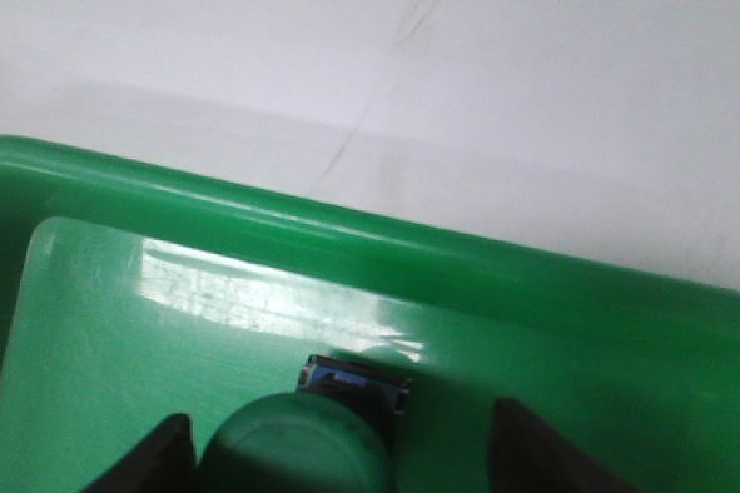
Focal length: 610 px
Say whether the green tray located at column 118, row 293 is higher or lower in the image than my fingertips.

higher

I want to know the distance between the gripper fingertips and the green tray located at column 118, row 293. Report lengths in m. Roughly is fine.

0.12 meters

